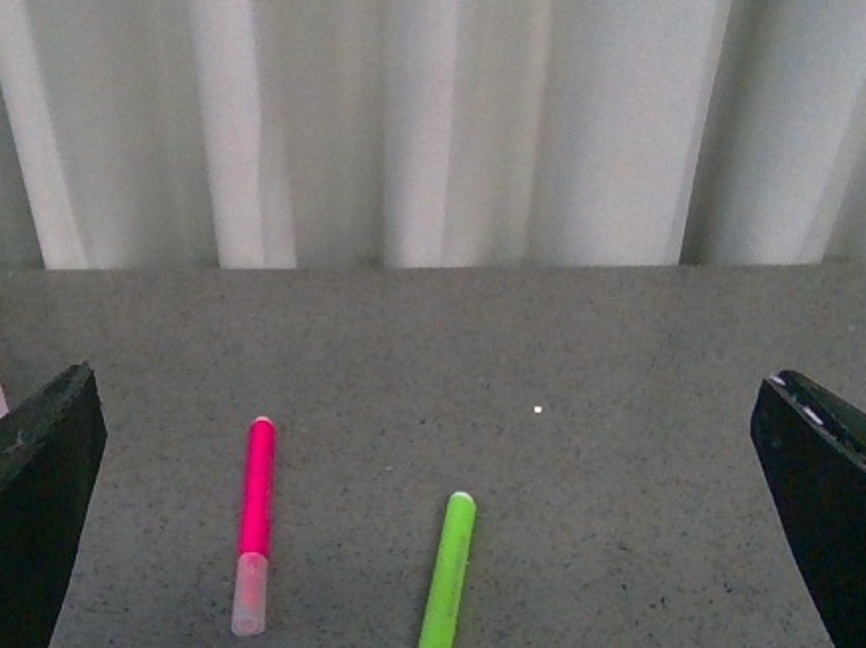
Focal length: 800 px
Operator: From the wrist camera view, how far is the pink pen seen at x=258, y=485 from the fingertips? In inches, please.
Robot: Around 14.2 inches.
Operator: What's the approach-axis offset to the green marker seen at x=457, y=529 from the fingertips? In inches, please.
Robot: Around 7.8 inches.
Operator: How far should you strafe to line up with the green marker seen at x=457, y=529? In inches, please.
Robot: Right by 1.9 inches.
